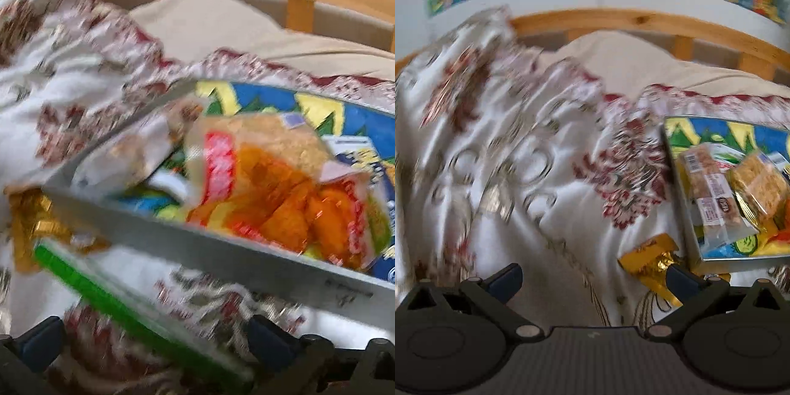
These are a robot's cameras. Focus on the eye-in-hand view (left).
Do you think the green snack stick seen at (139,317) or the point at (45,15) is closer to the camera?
The green snack stick seen at (139,317).

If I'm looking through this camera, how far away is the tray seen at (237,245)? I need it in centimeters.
14.4 cm.

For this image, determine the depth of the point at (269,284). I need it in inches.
6.0 in.

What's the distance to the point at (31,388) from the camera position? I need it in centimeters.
5.4 cm.

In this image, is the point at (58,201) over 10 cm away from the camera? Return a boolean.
True

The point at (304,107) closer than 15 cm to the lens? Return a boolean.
False

